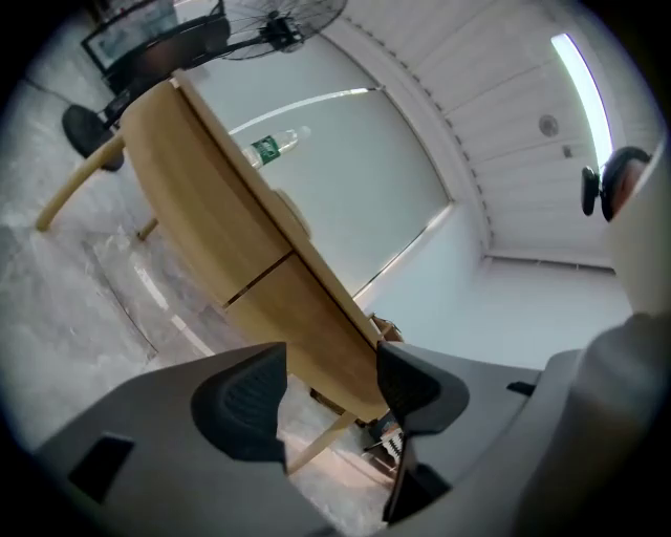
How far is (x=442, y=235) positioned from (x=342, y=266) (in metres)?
1.266

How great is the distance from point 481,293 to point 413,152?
7.087 feet

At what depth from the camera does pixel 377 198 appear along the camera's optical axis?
154.8 cm

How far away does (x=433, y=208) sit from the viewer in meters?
1.866

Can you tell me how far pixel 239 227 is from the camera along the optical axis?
172 millimetres

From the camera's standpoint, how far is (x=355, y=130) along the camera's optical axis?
1401mm

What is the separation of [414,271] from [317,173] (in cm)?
132.0

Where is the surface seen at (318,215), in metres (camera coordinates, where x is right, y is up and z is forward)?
(-0.154, 0.437, 1.350)

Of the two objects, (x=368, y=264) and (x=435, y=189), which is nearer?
(x=368, y=264)

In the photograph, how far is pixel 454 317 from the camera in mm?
1794

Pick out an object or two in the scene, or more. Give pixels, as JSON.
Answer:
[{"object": "table", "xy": [315, 304]}]

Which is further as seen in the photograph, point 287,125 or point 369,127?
point 369,127

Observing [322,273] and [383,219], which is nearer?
[322,273]

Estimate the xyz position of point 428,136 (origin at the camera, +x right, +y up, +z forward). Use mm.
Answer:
(1263, 1756, 1629)

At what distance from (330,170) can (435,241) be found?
1.341 m

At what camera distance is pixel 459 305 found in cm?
187.6

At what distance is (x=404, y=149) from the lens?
163.8 cm

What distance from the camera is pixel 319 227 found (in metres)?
1.362
